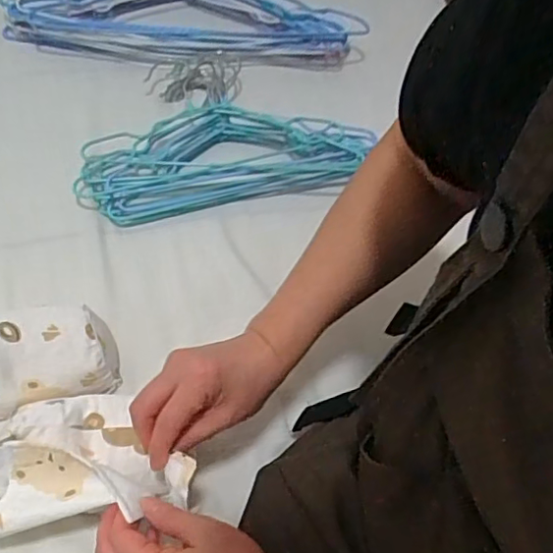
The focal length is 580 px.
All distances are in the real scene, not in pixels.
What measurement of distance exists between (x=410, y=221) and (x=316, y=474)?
0.194m

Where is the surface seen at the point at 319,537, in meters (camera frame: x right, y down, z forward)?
(0.028, 0.173, 0.370)

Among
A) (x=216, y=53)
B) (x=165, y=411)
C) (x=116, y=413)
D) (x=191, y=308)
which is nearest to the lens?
(x=165, y=411)

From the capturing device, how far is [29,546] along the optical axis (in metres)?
0.402

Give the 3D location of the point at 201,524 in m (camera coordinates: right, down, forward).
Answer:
(-0.047, 0.154, 0.343)

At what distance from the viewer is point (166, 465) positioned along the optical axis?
0.390 m

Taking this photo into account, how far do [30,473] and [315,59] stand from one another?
0.598m

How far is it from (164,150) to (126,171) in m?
0.052

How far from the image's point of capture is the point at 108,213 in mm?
592

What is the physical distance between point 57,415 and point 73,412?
12 mm

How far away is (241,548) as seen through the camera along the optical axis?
1.108ft

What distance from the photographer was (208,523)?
1.131ft

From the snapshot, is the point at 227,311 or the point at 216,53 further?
the point at 216,53

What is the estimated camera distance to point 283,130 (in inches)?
26.29

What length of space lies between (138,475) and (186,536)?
0.316ft

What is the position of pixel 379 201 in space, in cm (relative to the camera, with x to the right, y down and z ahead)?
(7.0, -5.0, 42.8)

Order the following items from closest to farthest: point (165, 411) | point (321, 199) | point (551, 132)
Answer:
point (551, 132) < point (165, 411) < point (321, 199)

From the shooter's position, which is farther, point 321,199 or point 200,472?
point 321,199

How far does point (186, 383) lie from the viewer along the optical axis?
0.380 m

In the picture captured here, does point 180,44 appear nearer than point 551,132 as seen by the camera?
No

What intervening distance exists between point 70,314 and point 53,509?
0.163 meters

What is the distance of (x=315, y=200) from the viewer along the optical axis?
0.648m

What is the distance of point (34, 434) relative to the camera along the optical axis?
397mm
